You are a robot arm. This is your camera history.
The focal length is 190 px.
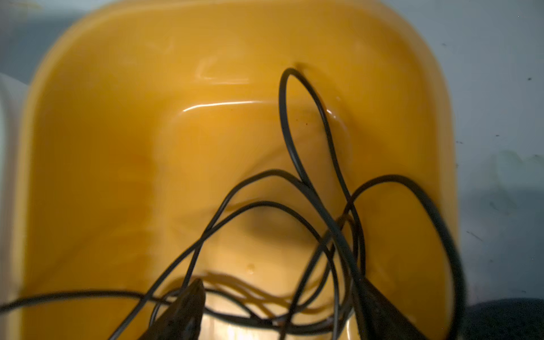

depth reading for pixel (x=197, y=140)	0.14 m
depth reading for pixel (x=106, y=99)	0.10 m
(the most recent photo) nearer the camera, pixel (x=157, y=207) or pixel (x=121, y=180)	pixel (x=121, y=180)
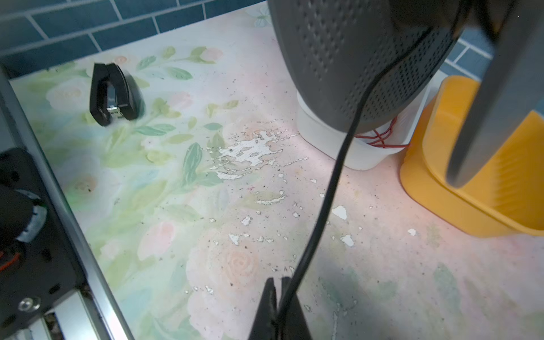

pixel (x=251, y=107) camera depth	0.33 m
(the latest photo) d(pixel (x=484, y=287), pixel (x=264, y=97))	0.40 m
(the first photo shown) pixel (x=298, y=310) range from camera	0.13 m
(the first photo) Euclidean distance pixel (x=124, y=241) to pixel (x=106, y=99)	0.07 m
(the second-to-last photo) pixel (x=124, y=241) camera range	0.11 m
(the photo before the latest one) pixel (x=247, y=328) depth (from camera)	0.13 m
